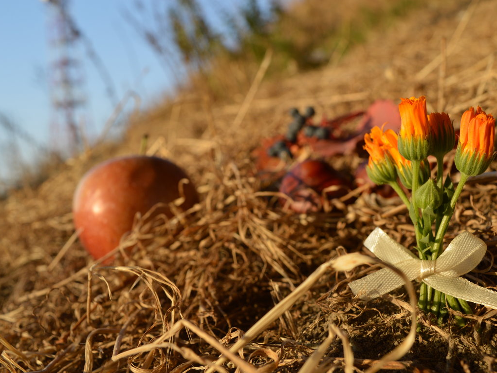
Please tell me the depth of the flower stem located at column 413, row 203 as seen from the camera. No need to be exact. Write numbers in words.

two hundred six millimetres

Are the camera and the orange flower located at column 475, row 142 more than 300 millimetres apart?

nope

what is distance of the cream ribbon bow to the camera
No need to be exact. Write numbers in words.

two hundred thirteen millimetres

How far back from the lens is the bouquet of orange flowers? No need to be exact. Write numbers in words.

one hundred ninety-seven millimetres

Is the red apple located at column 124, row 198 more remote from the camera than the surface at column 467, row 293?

yep

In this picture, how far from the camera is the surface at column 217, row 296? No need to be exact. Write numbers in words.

two hundred ninety-nine millimetres

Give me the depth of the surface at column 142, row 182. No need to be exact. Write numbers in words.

three hundred sixty millimetres

